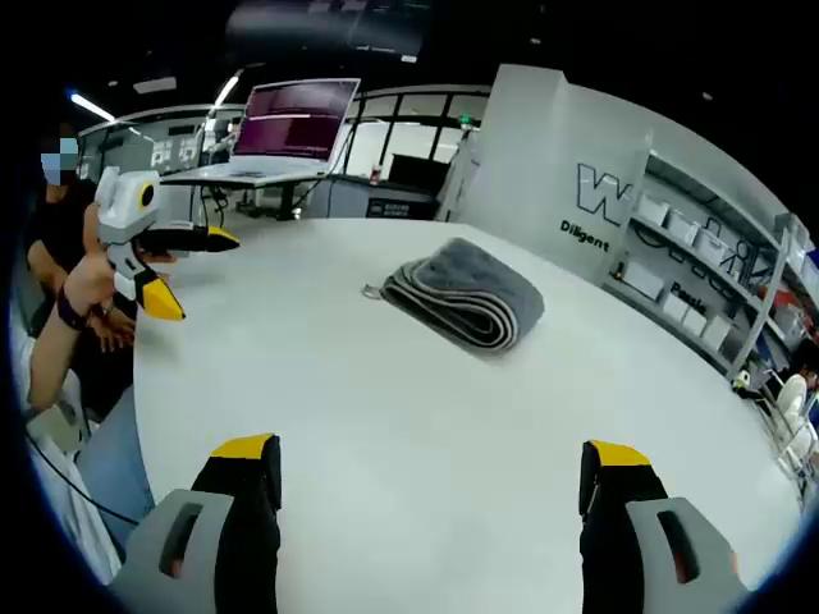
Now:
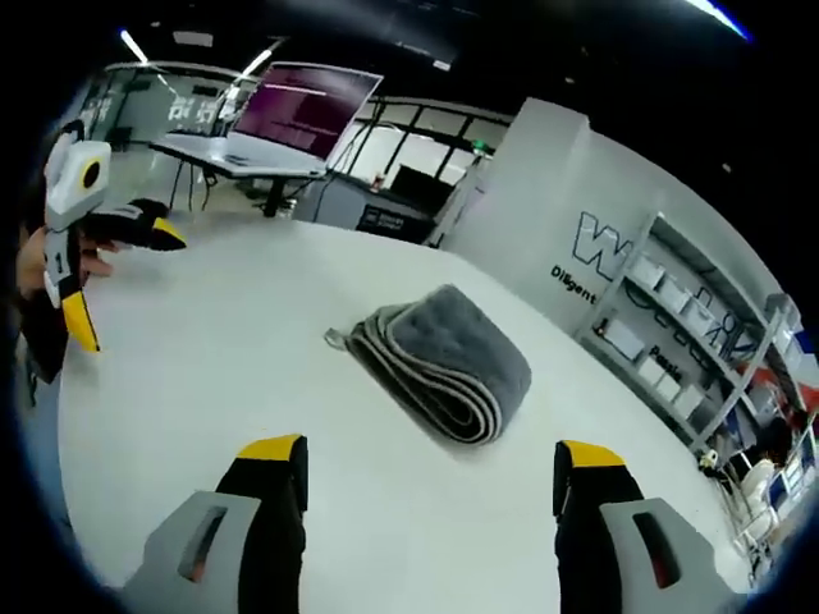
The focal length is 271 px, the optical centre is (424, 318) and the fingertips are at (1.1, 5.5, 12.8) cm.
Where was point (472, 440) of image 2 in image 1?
[495, 344]
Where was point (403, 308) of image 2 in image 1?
[422, 261]
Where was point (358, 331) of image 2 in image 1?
[390, 282]
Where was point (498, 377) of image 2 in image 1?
[510, 294]
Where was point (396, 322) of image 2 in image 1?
[418, 270]
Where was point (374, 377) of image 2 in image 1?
[407, 313]
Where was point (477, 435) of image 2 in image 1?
[498, 338]
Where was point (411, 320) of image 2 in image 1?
[430, 267]
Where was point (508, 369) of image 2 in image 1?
[520, 291]
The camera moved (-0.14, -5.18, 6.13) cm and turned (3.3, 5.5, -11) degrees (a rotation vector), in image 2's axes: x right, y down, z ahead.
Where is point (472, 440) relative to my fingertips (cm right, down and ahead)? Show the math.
Match in image 1: (495, 344)
Lens distortion: too large to triangulate
Depth by eye ≈ 22.2 cm
Right of the camera ≈ 4.3 cm
Down from the camera ≈ 10.9 cm
Offset = (right, down, depth) − fingertips = (4.3, 10.9, 22.2) − (1.1, 5.5, 12.8) = (3.2, 5.4, 9.4) cm
Between the fingers? no
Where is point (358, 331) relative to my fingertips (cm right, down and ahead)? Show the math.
Match in image 1: (390, 282)
Lens distortion: small
Corrected for the turn = (390, 282) rotated by (-3.3, -5.5, 11) degrees = (370, 289)
Shift in y = 289 − 331 = -42 px
Pixels from centre = 289 − 318 = -29 px
Depth = (focal length × move down − pixels from centre × move ahead) ÷ shift = (271 × (-5.18) − (-29) × 6.13) ÷ (-42) = (-1403.78 − (-177.77)) ÷ (-42) = -1226.01 ÷ (-42) = 29.2 cm
Right of the camera = (x − centre x) × depth ÷ focal length = (358 − 424) × 29.2 ÷ 271 = -7.1 cm
Down from the camera = (y − centre y) × depth ÷ focal length = (331 − 318) × 29.2 ÷ 271 = 1.4 cm
Offset = (right, down, depth) − fingertips = (-7.1, 1.4, 29.2) − (1.1, 5.5, 12.8) = (-8.2, -4.1, 16.4) cm
Between the fingers? no
